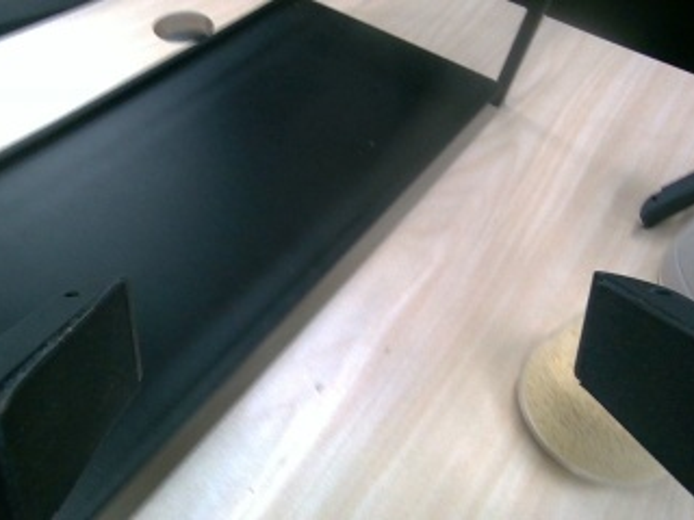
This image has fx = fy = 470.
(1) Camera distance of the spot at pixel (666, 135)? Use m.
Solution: 0.365
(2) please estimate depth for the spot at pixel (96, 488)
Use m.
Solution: 0.175
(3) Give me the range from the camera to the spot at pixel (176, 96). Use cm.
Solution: 32.2
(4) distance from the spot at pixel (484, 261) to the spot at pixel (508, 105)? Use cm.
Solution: 16.0
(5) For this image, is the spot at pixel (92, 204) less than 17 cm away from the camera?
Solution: No
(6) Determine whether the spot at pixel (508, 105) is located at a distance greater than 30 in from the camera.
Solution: No
